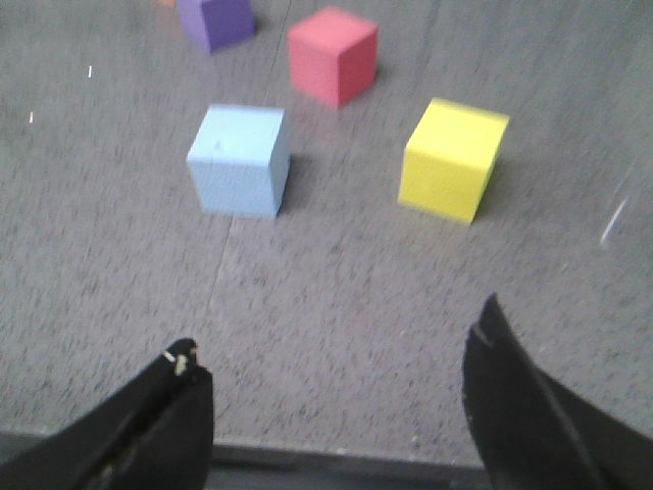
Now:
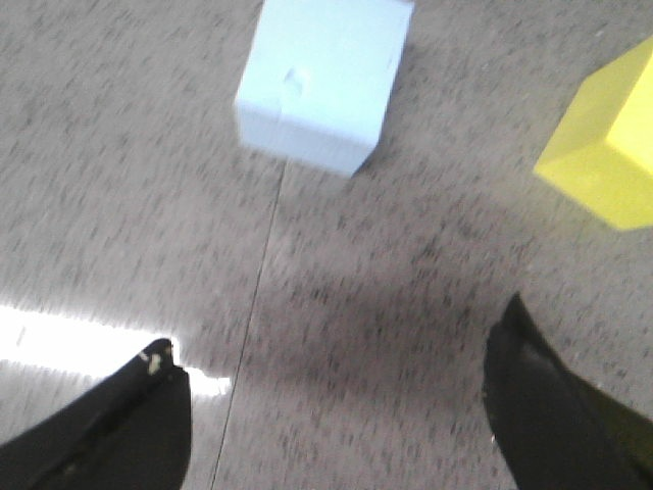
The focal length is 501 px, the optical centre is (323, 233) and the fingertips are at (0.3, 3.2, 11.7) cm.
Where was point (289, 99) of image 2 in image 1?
[217, 155]
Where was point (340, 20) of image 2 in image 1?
[244, 121]
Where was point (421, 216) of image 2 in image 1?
[328, 231]
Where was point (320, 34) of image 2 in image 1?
[234, 127]
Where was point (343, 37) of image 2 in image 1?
[246, 127]
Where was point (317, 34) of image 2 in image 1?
[232, 127]
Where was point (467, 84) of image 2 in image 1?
[346, 168]
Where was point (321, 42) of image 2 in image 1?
[234, 130]
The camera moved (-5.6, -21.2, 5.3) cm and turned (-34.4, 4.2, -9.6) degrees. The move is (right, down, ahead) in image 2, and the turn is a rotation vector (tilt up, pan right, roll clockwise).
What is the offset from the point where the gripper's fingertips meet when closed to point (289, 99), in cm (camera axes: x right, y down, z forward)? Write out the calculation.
Match in image 1: (217, 155)
Lens distortion: small
Without the rotation = (217, 155) rotated by (34.4, -4.2, 9.6) degrees = (182, -276)
Disparity in y = -276 - 99 = -375 px
Pixels from centre = -276 - 233 = -509 px
Depth = (focal length × move down - pixels from centre × move ahead) / disparity = (501 × (-21.2) - (-509) × 5.3) / (-375) = (-10621.2 - (-2697.7)) / (-375) = -7923.5 / (-375) = 21.1 cm
Right of the camera = (x - centre x) × depth / focal length = (289 - 323) × 21.1 / 501 = -1.4 cm
Down from the camera = (y - centre y) × depth / focal length = (99 - 233) × 21.1 / 501 = -5.6 cm
From the fingertips = (right, down, depth) - fingertips = (-1.4, -5.6, 21.1) - (0.3, 3.2, 11.7) = (-1.7, -8.8, 9.4) cm
Would the fingertips close on that exact spot? no
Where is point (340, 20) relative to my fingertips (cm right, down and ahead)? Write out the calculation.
Match in image 1: (244, 121)
Lens distortion: small
Without the rotation = (244, 121) rotated by (34.4, -4.2, 9.6) degrees = (223, -335)
Disparity in y = -335 - 20 = -355 px
Pixels from centre = -335 - 233 = -568 px
Depth = (focal length × move down - pixels from centre × move ahead) / disparity = (501 × (-21.2) - (-568) × 5.3) / (-355) = (-10621.2 - (-3010.4)) / (-355) = -7610.8 / (-355) = 21.4 cm
Right of the camera = (x - centre x) × depth / focal length = (340 - 323) × 21.4 / 501 = 0.7 cm
Down from the camera = (y - centre y) × depth / focal length = (20 - 233) × 21.4 / 501 = -9.1 cm
From the fingertips = (right, down, depth) - fingertips = (0.7, -9.1, 21.4) - (0.3, 3.2, 11.7) = (0.4, -12.3, 9.7) cm
Would the fingertips close on that exact spot? no
